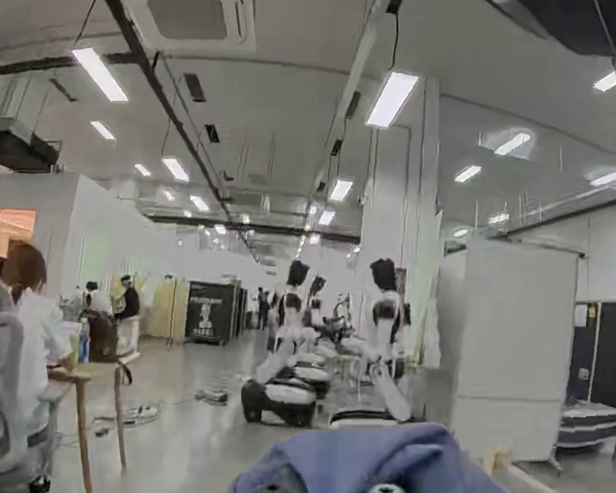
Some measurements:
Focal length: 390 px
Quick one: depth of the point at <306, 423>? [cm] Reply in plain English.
The point at <306, 423> sits 328.0 centimeters from the camera.
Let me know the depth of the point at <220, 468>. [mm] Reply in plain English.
From where the picture was taken, the point at <220, 468> is about 2212 millimeters away.
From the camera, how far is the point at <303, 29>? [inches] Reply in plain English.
The point at <303, 29> sits 186.9 inches from the camera.
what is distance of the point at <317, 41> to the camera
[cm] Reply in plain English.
The point at <317, 41> appears at a camera distance of 498.5 centimeters.
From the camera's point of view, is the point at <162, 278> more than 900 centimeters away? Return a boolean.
False
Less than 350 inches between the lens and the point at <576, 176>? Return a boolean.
True
